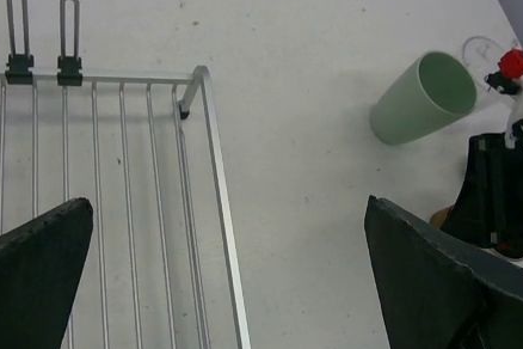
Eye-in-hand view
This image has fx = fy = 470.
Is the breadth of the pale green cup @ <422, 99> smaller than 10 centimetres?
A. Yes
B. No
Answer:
A
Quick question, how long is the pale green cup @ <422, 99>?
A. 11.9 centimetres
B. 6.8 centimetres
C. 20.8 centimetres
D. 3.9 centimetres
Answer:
A
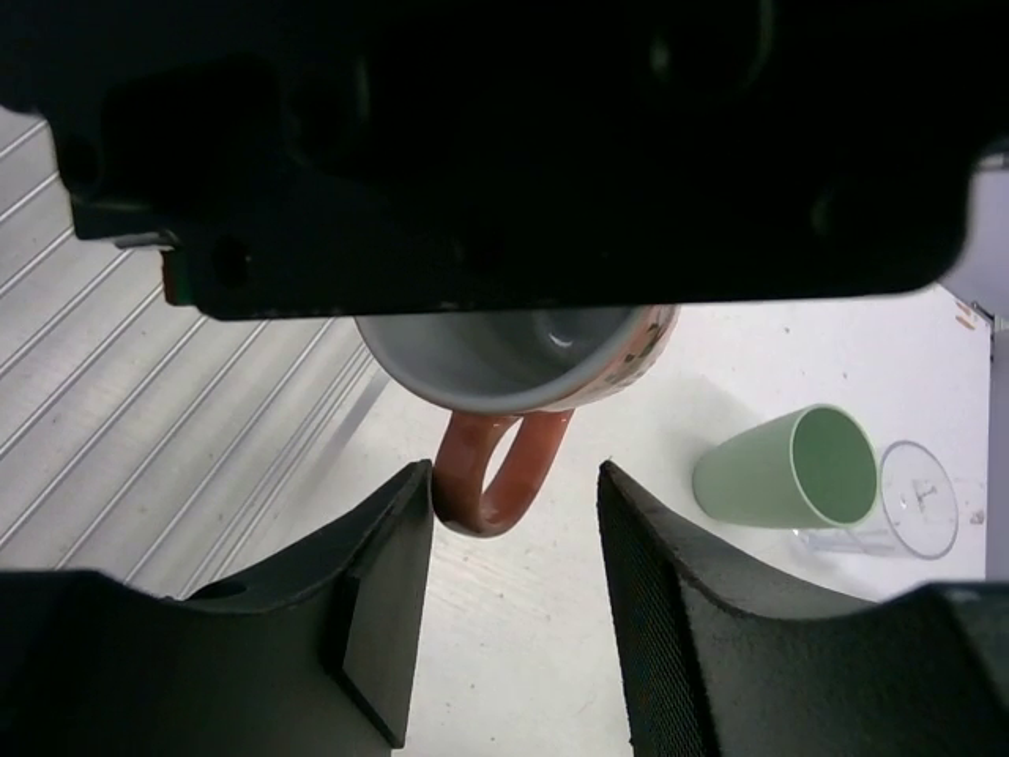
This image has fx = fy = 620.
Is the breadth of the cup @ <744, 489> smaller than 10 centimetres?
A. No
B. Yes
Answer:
B
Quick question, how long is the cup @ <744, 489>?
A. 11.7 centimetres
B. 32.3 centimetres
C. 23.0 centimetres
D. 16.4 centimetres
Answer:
A
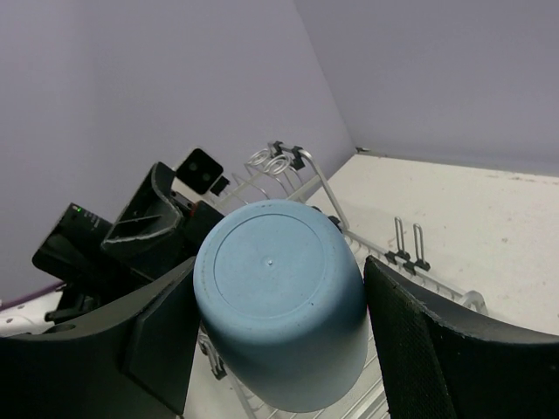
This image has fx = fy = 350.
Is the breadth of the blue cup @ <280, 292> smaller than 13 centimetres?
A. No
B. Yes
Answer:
B
